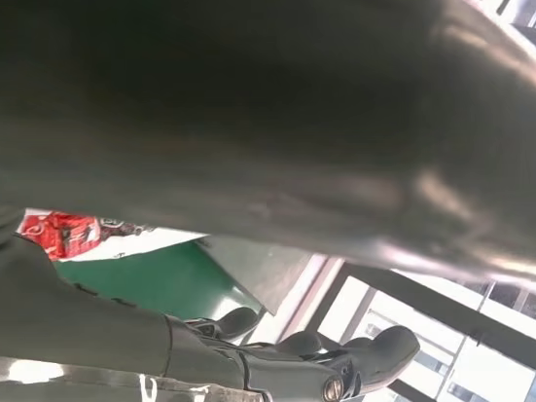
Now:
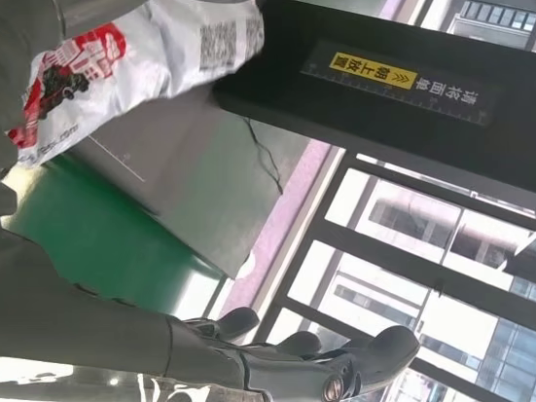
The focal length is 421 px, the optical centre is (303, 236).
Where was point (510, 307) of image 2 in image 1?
out of view
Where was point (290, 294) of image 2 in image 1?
[319, 329]
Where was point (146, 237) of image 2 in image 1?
[193, 268]
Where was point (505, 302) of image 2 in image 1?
out of view
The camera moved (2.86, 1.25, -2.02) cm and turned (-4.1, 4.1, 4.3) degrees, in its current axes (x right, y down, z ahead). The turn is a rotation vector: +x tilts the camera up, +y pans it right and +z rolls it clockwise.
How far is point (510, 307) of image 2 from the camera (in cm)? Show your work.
Same point in image 1: out of view, so can't triangulate
Estimated depth ≈ 269.4 cm
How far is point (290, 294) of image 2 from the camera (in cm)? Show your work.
Same point in image 1: (319, 329)
Lens distortion: small
Without the rotation = (319, 329) rotated by (4.1, -4.1, -4.3) degrees = (295, 297)
Disparity in x = 295 - 290 = 5 px, too small to triangulate
Estimated depth ≈ 311.6 cm
